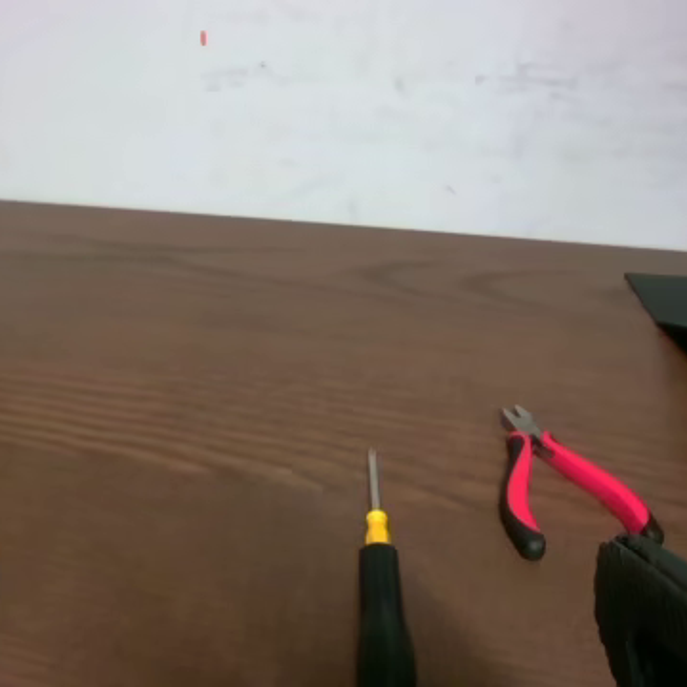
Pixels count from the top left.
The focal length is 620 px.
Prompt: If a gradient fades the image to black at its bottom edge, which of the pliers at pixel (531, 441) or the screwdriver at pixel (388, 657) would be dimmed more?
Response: the screwdriver

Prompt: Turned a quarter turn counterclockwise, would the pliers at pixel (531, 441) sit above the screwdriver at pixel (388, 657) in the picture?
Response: yes

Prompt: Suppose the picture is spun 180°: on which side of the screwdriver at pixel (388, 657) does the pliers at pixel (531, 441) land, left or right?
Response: left

